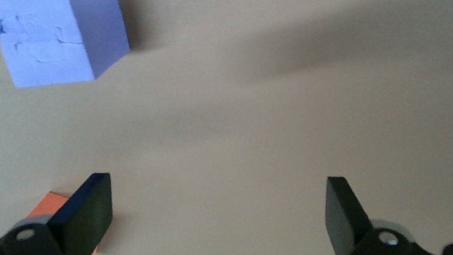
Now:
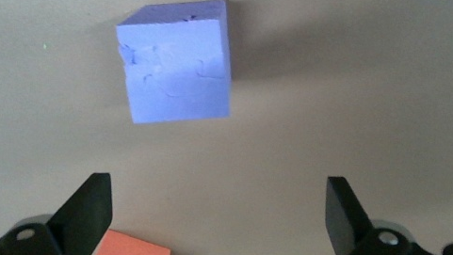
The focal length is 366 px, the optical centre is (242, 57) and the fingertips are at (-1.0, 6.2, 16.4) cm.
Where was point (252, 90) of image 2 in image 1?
[151, 57]
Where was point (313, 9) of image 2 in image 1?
out of view
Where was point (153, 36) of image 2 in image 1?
[13, 6]
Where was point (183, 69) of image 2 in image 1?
[46, 36]
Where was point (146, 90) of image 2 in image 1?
[19, 57]
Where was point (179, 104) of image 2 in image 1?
[50, 70]
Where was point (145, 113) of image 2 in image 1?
[23, 78]
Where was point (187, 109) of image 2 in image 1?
[58, 74]
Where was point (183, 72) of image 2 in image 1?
[46, 39]
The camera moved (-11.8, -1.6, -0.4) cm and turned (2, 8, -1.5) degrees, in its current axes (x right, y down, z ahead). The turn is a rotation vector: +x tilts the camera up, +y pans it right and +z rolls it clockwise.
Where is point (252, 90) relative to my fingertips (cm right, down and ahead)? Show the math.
In image 1: (151, 57)
Lens distortion: small
Without the rotation = (151, 57) rotated by (-2, -8, 1.5) degrees = (94, 67)
Disparity in x = 94 - 252 = -158 px
Pixels from centre = 94 - 242 = -148 px
Depth = (focal length * move right - pixels from centre * move ahead) / disparity = (366 * (-11.8) - (-148) * (-0.4)) / (-158) = (-4318.8 - 59.2) / (-158) = -4378 / (-158) = 27.7 cm
Right of the camera = (x - centre x) * depth / focal length = (252 - 242) * 27.7 / 366 = 0.8 cm
Down from the camera = (y - centre y) * depth / focal length = (90 - 57) * 27.7 / 366 = 2.5 cm
From the fingertips = (right, down, depth) - fingertips = (0.8, 2.5, 27.7) - (-1.0, 6.2, 16.4) = (1.8, -3.7, 11.3) cm
Would the fingertips close on that exact spot? no
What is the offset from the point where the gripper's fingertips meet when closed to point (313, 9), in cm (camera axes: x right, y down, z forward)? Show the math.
In image 1: out of view, so can't triangulate
Estimated depth: about 25.9 cm
Right of the camera = (x - centre x) * depth / focal length = (313 - 242) * 25.9 / 366 = 5.0 cm
Down from the camera = (y - centre y) * depth / focal length = (9 - 57) * 25.9 / 366 = -3.4 cm
From the fingertips = (right, down, depth) - fingertips = (5.0, -3.4, 25.9) - (-1.0, 6.2, 16.4) = (6.0, -9.6, 9.5) cm
Would the fingertips close on that exact spot? no
